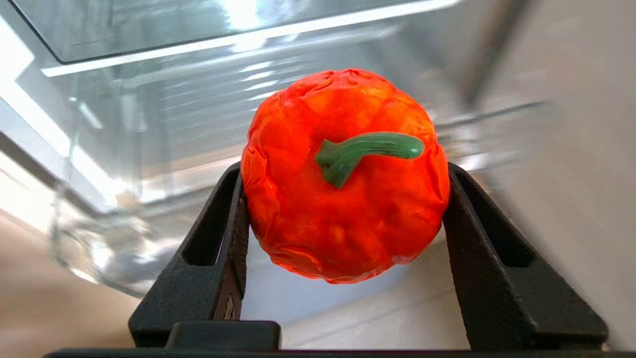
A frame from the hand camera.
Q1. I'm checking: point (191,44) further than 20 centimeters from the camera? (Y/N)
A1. Y

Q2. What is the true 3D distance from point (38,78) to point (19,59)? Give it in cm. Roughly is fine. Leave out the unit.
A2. 2

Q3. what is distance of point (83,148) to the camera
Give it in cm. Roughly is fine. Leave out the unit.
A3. 37

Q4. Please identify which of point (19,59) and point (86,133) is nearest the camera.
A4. point (19,59)

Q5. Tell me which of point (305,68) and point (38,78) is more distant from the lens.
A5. point (305,68)

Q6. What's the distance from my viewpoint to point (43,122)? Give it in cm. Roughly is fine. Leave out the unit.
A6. 33

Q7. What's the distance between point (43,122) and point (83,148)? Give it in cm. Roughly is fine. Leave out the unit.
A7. 5

